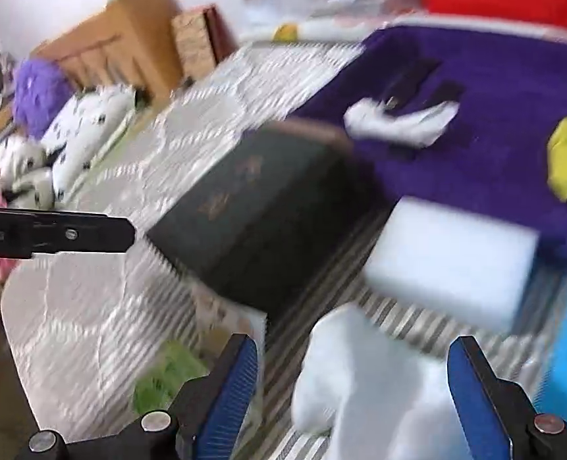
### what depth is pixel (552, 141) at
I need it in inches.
8.0 inches

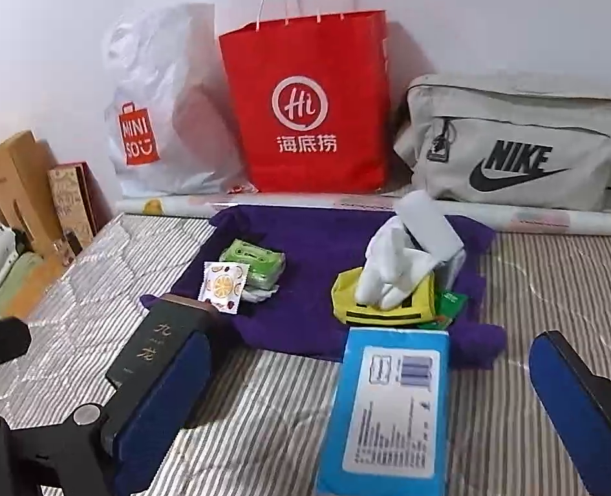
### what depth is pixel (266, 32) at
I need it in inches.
19.6 inches

